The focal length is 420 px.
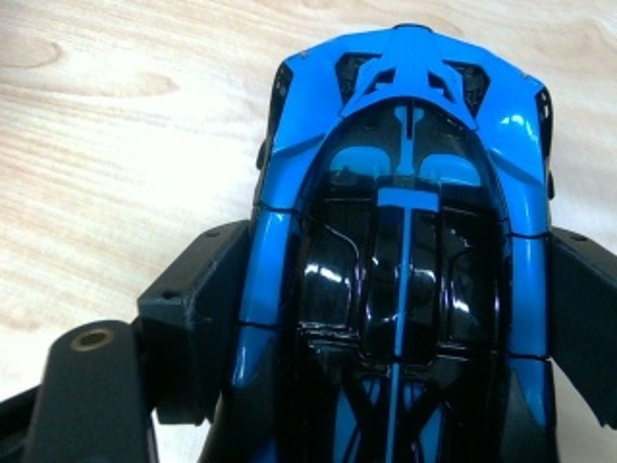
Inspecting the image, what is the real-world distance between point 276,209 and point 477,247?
0.133 ft

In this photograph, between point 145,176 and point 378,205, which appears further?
point 145,176

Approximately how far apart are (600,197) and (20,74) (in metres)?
0.219

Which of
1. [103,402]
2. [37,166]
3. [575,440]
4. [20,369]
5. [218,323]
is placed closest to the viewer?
[103,402]

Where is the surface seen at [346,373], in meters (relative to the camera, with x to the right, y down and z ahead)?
(0.007, 0.026, 0.077)

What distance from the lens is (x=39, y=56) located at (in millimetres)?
174

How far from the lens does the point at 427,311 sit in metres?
0.077

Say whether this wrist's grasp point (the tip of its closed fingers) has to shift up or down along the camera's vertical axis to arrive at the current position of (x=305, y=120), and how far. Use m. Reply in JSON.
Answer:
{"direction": "up", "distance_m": 0.030}

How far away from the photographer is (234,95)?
15.9 cm

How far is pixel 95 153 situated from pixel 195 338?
11.7 cm

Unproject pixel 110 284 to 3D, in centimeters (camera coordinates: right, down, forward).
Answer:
(-6.4, 1.7, 14.2)

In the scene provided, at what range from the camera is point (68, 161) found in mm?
158

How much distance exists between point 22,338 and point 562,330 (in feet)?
0.502

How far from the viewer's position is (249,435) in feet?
0.239

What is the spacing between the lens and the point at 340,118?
0.289 ft

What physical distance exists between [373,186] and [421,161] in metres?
0.011

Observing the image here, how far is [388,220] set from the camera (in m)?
0.082

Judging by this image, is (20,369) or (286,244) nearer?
(286,244)

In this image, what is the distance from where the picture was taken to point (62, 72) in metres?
0.171

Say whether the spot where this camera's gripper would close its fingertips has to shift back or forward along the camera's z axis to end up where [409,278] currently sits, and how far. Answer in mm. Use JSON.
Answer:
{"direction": "back", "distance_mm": 33}

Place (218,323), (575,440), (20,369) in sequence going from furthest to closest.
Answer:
1. (20,369)
2. (575,440)
3. (218,323)

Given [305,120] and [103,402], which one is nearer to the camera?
[103,402]

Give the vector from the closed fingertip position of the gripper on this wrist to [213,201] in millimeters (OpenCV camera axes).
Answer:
(-51, -17, 36)

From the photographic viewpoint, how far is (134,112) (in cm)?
16.1

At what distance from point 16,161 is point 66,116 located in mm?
23

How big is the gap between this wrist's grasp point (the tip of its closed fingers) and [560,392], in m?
0.069

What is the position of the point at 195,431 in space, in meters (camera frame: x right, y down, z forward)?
(-0.029, 0.052, 0.111)
